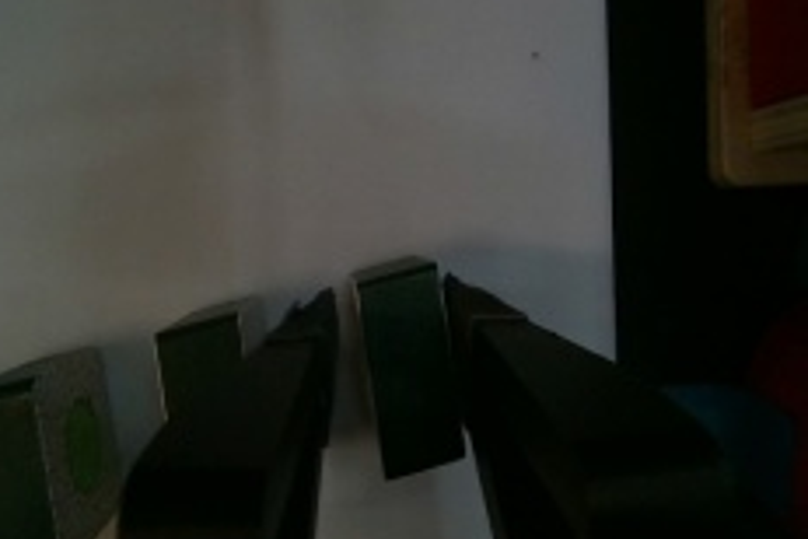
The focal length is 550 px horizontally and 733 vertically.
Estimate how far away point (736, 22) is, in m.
0.157
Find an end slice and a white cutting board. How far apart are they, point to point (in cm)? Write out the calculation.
End slice: pixel (400, 397), depth: about 12.5 cm
White cutting board: pixel (264, 12), depth: about 16.3 cm
Gap across the image: about 8.7 cm
Depth gap = 16.3 - 12.5 = 3.8 cm
Distance = sqrt(gap across the image^2 + depth gap^2) = sqrt(8.7^2 + 3.8^2) = 9.5 cm
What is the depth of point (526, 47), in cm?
16.6
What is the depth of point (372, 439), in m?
0.165
